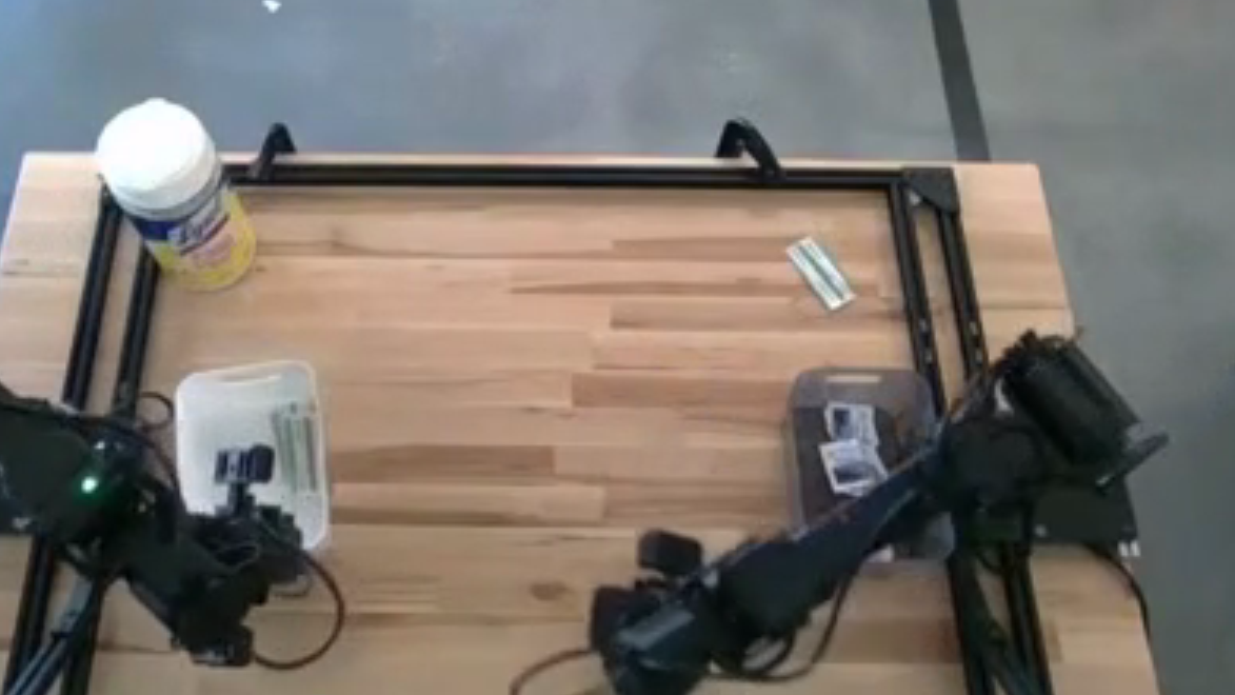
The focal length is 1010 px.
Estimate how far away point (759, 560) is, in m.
0.744
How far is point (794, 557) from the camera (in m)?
0.730
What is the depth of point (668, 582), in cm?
92.3
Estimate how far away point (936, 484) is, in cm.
66.9
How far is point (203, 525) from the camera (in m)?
0.784
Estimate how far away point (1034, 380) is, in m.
0.674
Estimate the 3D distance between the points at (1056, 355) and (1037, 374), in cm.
2.4
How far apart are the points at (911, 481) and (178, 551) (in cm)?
51.0
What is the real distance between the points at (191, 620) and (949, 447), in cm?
52.4
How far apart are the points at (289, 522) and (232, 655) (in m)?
0.118
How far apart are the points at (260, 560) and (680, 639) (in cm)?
32.7
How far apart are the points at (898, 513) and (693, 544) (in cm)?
27.7
